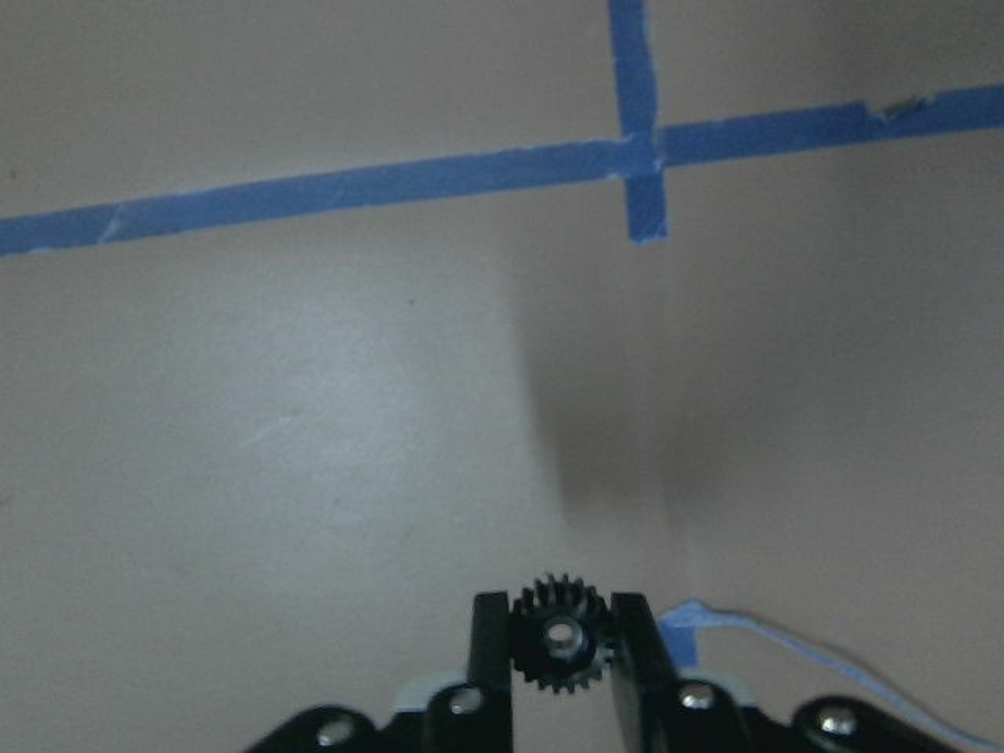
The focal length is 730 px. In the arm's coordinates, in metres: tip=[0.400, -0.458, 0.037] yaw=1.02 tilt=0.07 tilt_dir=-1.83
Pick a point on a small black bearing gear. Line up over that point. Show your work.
Small black bearing gear: pixel (560, 642)
Spot straight below the gripper: (558, 560)
Offset right in the image: about 0.001 m
Offset up in the image: about 0.006 m, after correcting for the viewing angle (in raw pixels, the point is below the landing spot)
Image right, in the arm's axes = (cos(yaw), sin(yaw)) = (cos(1.02), sin(1.02)) = (0.523, 0.852)
Image up, in the arm's axes = (-sin(yaw), cos(yaw)) = (-0.852, 0.523)
Move = offset right * image right + offset up * image up = 0.001 * (0.523, 0.852) + 0.006 * (-0.852, 0.523) = (-0.005, 0.004) m
Goal = tip + move = (0.400, -0.458) + (-0.005, 0.004) = (0.395, -0.454) m
Distance to move = sqrt((-0.005)^2 + 0.004^2) = 0.006 m
Lined up to begin with (within 0.02 m)? 0.006 < 0.02, so yes
